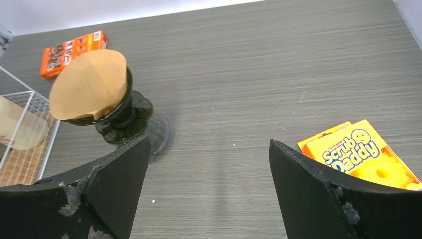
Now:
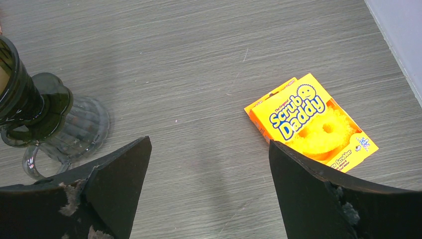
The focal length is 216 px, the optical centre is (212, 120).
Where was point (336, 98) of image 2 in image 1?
[392, 147]
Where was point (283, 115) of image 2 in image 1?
[336, 154]
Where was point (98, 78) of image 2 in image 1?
[173, 100]
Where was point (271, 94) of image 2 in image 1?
[324, 134]
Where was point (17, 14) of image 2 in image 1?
[120, 44]
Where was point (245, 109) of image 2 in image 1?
[298, 144]
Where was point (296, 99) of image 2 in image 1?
[350, 141]
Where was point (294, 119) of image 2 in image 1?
[347, 159]
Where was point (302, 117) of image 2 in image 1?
[355, 158]
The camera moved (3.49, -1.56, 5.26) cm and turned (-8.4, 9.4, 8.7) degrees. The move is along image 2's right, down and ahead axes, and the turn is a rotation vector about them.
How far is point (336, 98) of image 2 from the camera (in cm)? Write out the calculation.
Same point in image 1: (392, 147)
Lens distortion: small
Corrected for the turn = (392, 147) rotated by (8.4, -9.4, -8.7) degrees = (338, 92)
Disparity in y = 92 − 98 = -6 px, too small to triangulate
Depth by eye ≈ 33.8 cm
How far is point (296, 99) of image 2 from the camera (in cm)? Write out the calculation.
Same point in image 1: (350, 141)
Lens distortion: small
Corrected for the turn = (350, 141) rotated by (8.4, -9.4, -8.7) degrees = (304, 92)
Disparity in x = 304 − 296 = 8 px, too small to triangulate
Depth by eye ≈ 30.0 cm
